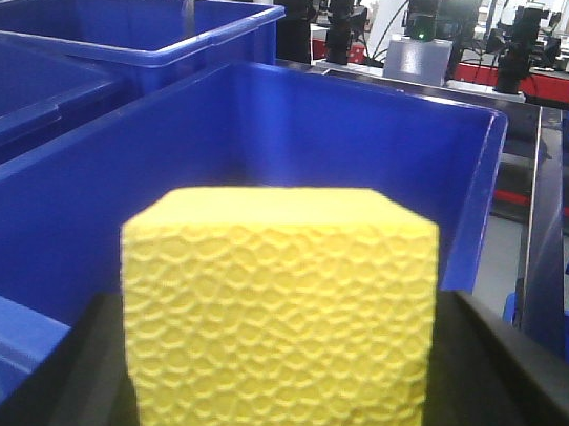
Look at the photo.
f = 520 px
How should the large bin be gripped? Grip it firmly by its rim and keep it level while lifting.
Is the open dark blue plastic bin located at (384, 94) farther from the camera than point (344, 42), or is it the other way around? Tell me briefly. That's point (344, 42).
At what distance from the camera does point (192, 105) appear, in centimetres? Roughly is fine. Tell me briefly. About 61 cm from the camera.
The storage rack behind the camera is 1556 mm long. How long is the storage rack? 1556 mm
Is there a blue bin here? Yes, there is a blue bin in view.
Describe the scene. A large, open, dark blue bin fills much of the view, with more blue bin edges at the upper left. A blurry, mottled yellow object is in front of it, near the camera. Grey rails or frame parts are visible on the right.
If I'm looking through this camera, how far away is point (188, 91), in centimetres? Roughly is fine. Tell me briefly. The camera is 60 cm from point (188, 91).
